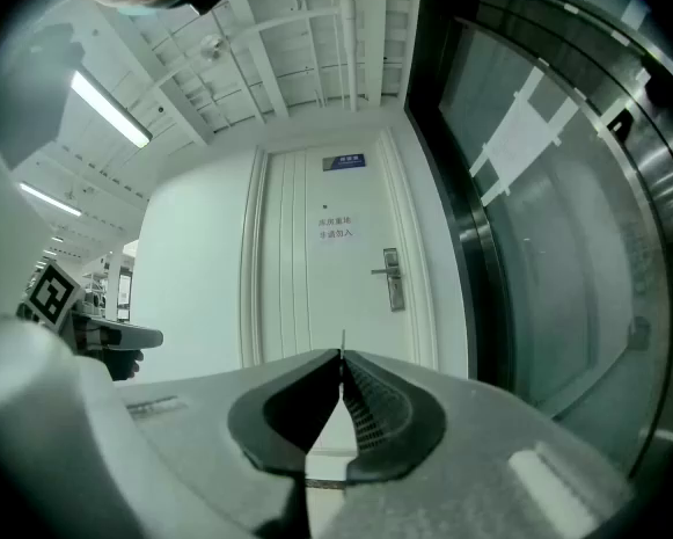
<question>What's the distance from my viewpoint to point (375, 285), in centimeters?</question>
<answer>90.5 centimeters</answer>
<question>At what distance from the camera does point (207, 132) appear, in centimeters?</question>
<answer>125.1 centimeters</answer>
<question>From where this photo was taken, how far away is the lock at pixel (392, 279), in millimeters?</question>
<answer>892 millimeters</answer>
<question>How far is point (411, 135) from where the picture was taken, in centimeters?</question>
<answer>102.1 centimeters</answer>
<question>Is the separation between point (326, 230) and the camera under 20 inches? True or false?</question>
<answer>false</answer>
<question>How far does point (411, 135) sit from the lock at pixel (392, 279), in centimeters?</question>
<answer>108.5 centimeters</answer>
